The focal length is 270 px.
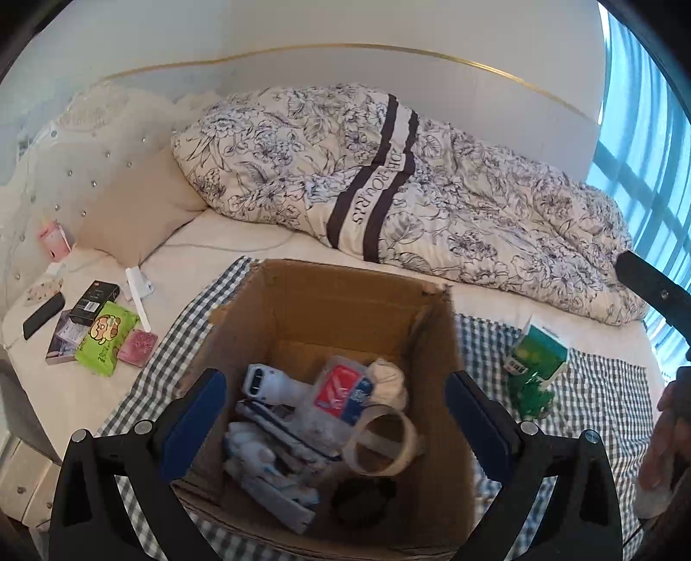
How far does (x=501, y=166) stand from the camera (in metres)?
0.655

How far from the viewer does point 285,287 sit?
1.067 feet

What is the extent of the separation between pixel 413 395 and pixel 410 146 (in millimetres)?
753

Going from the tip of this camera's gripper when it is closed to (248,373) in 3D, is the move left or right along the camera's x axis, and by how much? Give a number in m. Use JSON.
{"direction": "left", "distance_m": 0.093}

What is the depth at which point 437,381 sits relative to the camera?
253 millimetres

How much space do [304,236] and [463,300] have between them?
1.289ft

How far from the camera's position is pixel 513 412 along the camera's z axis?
31.1 centimetres

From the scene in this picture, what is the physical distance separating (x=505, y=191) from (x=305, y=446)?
83.0 cm

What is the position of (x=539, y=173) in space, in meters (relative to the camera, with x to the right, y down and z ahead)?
(0.668, -0.402, 0.613)

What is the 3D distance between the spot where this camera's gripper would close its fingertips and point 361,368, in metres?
0.147

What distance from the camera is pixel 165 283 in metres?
0.479

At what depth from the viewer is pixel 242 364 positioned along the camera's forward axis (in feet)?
0.922

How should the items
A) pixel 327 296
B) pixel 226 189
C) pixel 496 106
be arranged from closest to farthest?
pixel 327 296 < pixel 226 189 < pixel 496 106

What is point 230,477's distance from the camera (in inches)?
9.37

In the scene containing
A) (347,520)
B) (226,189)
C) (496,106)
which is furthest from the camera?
(496,106)

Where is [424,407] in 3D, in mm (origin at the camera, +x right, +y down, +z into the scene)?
(100, 125, 269)

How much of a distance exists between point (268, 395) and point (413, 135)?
853 millimetres

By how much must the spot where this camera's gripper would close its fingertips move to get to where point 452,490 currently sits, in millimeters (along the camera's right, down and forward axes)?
(95, 124, 28)

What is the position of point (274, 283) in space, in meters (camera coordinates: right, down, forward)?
(-0.076, -0.015, 0.321)

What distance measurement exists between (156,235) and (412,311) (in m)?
0.640

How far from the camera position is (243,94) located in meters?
0.726

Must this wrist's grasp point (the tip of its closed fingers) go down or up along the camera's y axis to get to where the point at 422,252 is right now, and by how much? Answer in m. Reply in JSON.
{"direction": "up", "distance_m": 0.125}

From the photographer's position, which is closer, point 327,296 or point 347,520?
point 347,520

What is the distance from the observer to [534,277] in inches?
18.22

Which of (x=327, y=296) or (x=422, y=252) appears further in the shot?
(x=422, y=252)

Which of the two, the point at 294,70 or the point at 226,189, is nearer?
the point at 226,189

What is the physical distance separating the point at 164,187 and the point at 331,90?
63.1 cm
